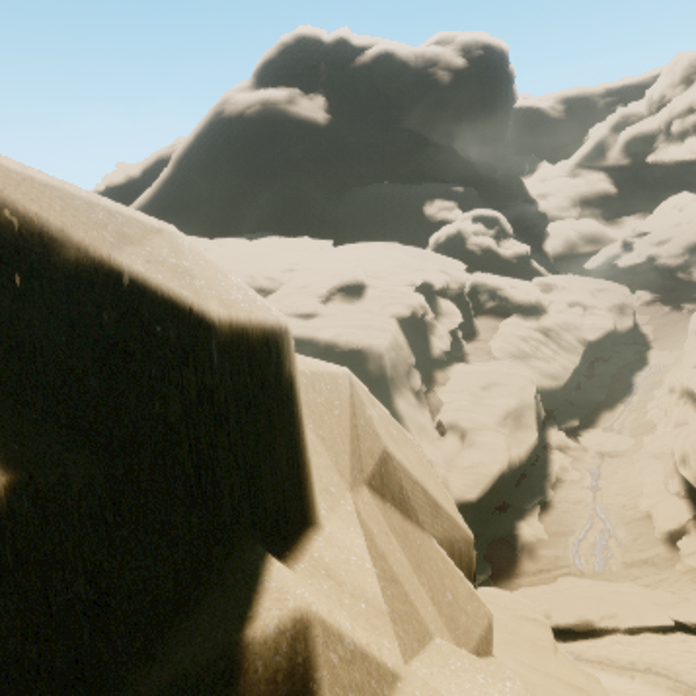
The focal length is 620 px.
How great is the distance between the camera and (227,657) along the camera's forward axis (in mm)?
1160

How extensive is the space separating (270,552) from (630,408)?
39.1m

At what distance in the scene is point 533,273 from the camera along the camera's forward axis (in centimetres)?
5170

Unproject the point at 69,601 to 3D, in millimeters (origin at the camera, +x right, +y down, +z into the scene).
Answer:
(-464, 416, 1127)

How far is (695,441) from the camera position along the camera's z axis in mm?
23775

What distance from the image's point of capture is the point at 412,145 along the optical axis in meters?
71.0

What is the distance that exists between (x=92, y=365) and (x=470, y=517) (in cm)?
2688

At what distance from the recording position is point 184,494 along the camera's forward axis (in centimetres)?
134

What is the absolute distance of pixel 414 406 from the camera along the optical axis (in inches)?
1174

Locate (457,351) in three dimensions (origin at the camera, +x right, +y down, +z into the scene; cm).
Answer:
(647, 6, 3651)

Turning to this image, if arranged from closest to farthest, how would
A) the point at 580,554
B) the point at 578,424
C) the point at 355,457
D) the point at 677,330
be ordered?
the point at 355,457 → the point at 580,554 → the point at 578,424 → the point at 677,330

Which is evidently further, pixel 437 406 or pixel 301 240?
pixel 301 240

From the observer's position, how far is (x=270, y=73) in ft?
247

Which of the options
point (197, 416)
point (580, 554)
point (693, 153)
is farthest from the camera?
point (693, 153)

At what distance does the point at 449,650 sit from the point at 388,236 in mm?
59075

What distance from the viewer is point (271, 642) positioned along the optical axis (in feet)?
3.87

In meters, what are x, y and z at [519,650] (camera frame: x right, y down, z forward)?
(3.36, 5.77, 12.61)

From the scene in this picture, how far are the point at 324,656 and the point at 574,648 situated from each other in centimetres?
2278

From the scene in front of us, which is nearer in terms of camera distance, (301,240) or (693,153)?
(301,240)

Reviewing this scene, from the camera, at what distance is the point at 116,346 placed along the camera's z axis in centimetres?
132

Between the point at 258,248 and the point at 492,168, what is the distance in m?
36.2

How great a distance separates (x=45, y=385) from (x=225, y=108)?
74186mm
